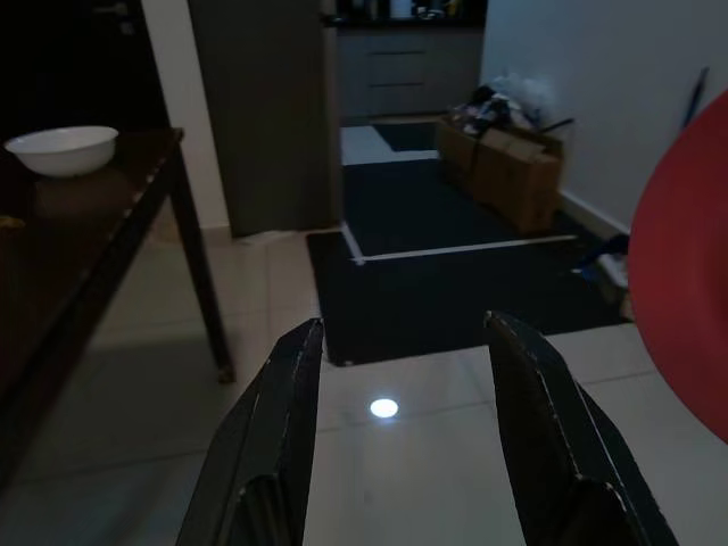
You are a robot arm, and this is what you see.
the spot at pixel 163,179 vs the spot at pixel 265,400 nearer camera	The spot at pixel 265,400
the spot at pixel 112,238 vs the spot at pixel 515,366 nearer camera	The spot at pixel 515,366
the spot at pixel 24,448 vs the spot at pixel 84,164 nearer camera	The spot at pixel 24,448
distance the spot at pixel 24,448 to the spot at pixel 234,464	15.4 in
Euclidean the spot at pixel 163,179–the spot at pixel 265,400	31.9 in
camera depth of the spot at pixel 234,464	2.7 in
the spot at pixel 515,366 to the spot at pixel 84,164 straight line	31.4 in
